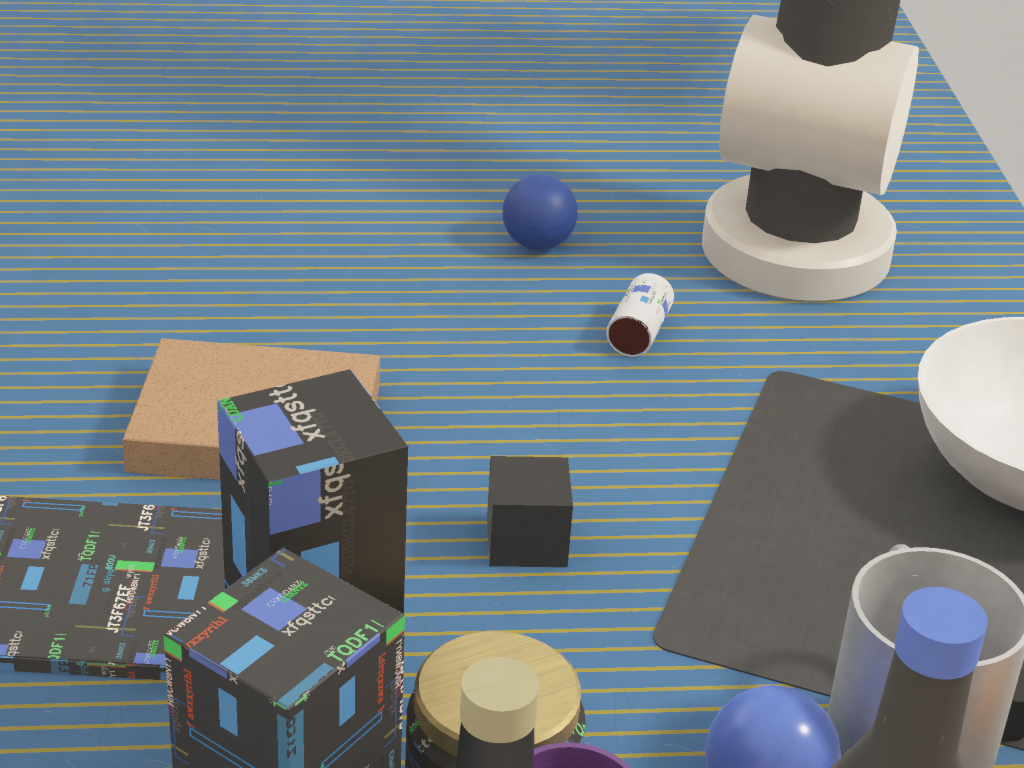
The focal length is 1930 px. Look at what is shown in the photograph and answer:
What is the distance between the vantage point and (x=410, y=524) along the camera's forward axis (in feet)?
3.89

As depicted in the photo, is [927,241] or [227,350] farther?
[927,241]

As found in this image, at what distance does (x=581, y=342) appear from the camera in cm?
136.0

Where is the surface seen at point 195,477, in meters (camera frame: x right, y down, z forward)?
(-0.198, 0.059, 1.210)

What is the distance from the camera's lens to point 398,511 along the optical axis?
92.6 centimetres

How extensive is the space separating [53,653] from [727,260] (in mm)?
601

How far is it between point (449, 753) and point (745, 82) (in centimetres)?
62.9

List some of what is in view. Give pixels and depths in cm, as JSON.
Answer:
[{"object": "ball", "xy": [540, 212], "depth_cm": 142.2}, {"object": "cube", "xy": [529, 511], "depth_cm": 113.3}]

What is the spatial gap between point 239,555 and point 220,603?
131 millimetres

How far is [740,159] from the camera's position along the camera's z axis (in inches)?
55.22

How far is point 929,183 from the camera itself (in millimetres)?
1579

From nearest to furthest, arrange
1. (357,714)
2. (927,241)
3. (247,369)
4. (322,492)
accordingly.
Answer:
(357,714)
(322,492)
(247,369)
(927,241)

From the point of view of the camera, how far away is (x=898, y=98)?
1.34m

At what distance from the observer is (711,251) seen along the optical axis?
144.5 centimetres

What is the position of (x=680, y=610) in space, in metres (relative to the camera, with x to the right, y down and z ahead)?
(0.099, 0.133, 1.131)

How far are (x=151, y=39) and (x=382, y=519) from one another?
92.0 cm

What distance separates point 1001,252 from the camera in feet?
4.90

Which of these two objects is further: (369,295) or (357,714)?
(369,295)
